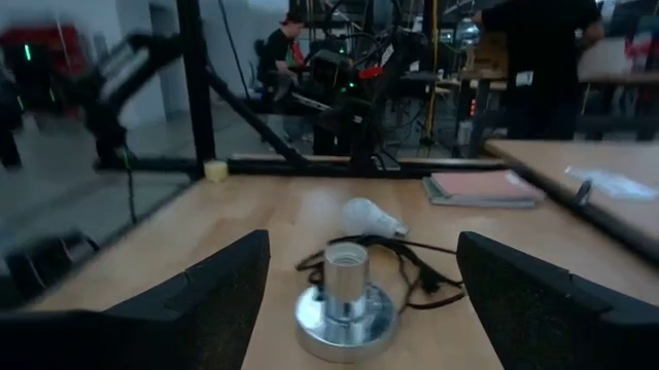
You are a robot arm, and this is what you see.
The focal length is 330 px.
Right now, the socket near column 346, row 298 is 21 cm from the gripper tips.
